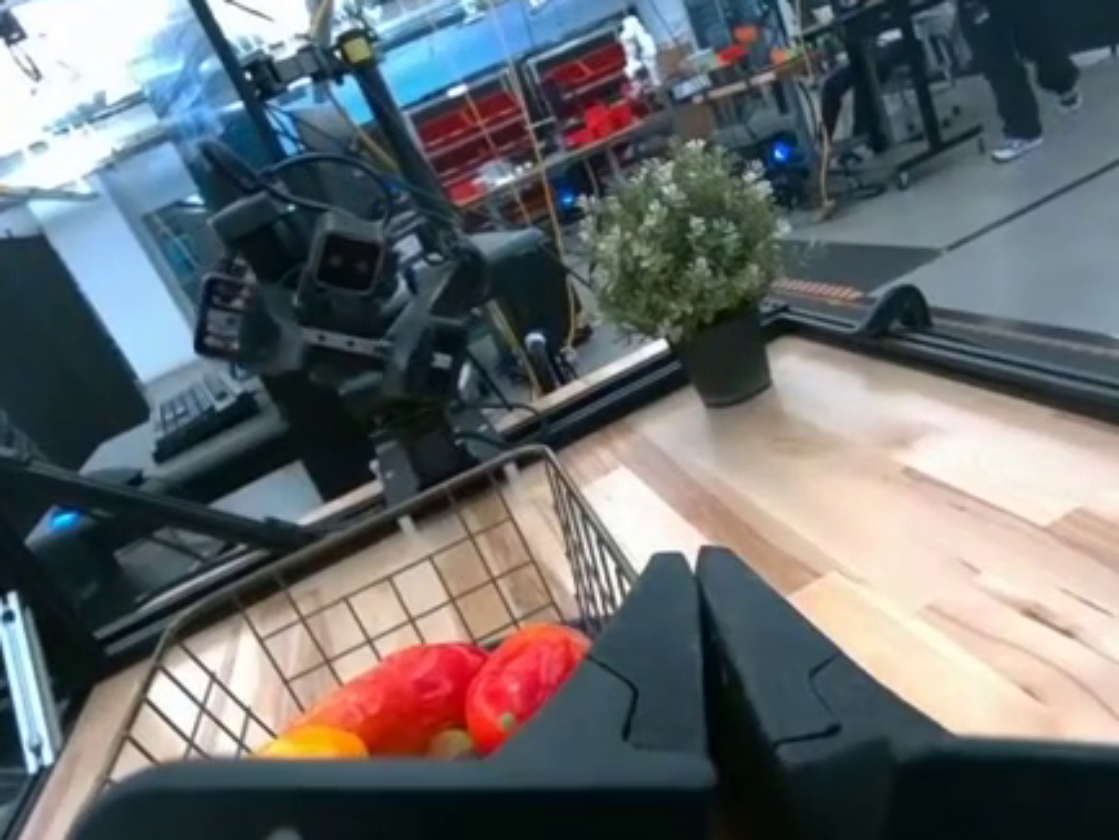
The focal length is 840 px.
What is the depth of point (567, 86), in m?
4.359
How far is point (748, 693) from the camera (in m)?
0.071
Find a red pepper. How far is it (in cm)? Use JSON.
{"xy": [538, 657], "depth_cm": 36.4}
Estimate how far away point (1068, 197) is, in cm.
343.9
